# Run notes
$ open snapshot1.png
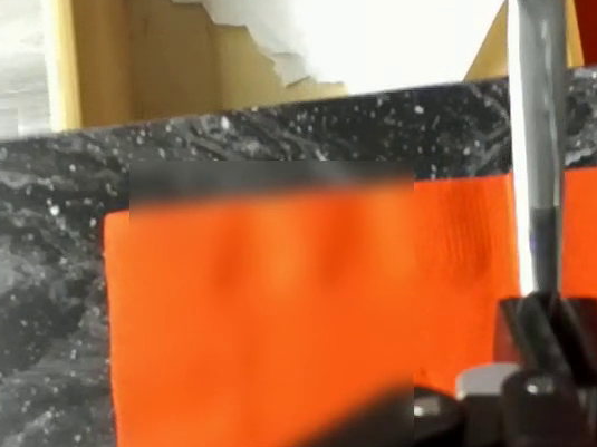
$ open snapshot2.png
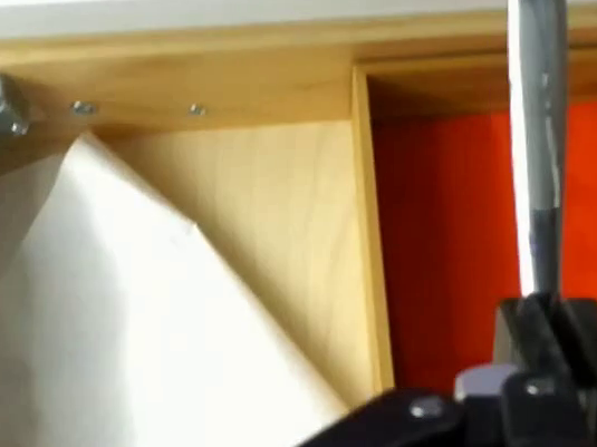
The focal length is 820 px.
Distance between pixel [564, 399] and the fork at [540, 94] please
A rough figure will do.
7 cm.
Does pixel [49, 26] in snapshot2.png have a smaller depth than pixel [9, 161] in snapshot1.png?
No.
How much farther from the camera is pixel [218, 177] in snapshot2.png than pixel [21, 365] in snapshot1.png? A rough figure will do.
18 cm.
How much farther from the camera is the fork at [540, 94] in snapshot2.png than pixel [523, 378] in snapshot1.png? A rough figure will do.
3 cm.
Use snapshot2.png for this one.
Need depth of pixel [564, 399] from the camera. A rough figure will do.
12 cm.
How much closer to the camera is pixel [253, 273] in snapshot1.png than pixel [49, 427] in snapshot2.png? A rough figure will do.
15 cm.
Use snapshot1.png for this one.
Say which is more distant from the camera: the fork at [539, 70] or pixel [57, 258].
Pixel [57, 258].
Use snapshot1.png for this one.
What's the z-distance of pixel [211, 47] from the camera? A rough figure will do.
43 cm.
